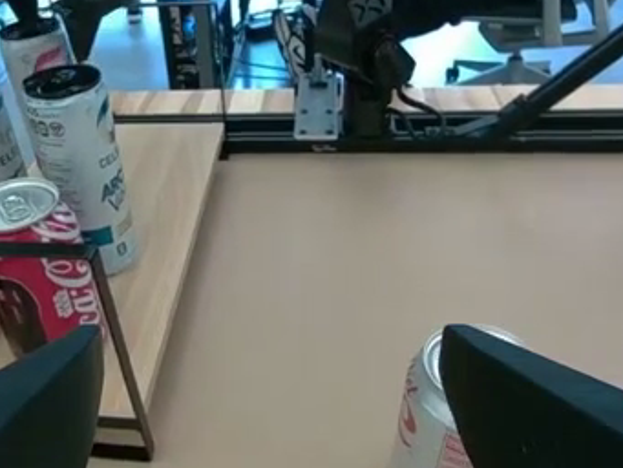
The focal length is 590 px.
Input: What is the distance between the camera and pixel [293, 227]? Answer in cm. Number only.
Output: 60.1
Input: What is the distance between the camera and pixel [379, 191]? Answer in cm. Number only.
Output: 65.5
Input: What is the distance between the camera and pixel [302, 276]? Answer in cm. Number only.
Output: 53.9
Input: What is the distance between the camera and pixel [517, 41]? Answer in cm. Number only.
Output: 260.3
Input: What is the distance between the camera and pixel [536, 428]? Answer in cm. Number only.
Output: 8.4
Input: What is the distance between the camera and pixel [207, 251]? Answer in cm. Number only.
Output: 56.5
